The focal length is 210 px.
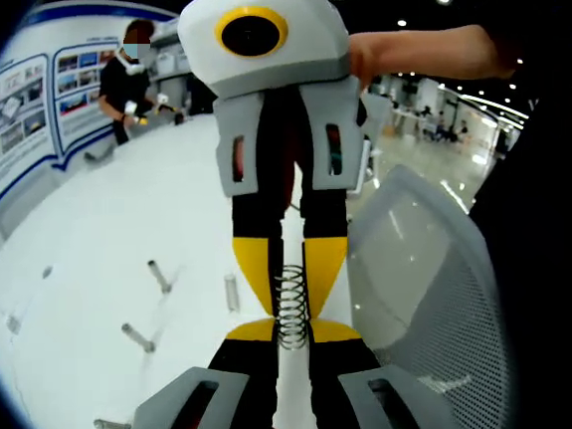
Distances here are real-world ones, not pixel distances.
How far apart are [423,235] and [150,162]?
0.838 metres

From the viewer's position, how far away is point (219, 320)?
0.751 ft

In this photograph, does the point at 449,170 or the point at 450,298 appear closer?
the point at 450,298

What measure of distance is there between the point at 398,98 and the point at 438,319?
5904 mm

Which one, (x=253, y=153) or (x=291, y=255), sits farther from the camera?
(x=291, y=255)

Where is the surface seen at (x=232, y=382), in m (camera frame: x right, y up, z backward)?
(-0.017, -0.052, -0.048)

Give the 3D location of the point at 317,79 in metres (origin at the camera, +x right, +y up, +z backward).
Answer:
(0.016, 0.069, -0.091)

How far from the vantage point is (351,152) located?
0.308 ft

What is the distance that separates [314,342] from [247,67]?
12.5 cm

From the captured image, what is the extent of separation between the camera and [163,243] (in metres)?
0.331

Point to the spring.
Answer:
[292,306]

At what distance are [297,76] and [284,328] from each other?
0.134 metres

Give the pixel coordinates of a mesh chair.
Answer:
(418,276)

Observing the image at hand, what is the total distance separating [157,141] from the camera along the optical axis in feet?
2.973

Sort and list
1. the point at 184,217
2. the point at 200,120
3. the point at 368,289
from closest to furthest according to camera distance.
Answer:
the point at 368,289
the point at 184,217
the point at 200,120

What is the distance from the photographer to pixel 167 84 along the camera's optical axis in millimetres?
2179

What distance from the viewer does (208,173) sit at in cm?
56.8

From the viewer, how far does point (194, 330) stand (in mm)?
211

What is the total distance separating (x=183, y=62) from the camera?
1816 mm
